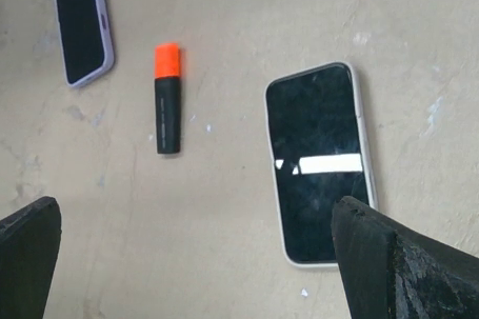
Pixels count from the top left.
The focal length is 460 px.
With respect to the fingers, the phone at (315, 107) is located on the right.
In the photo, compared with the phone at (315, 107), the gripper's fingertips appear lower.
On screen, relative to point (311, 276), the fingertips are higher.
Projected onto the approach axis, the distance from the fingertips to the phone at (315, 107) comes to 16.7 cm.
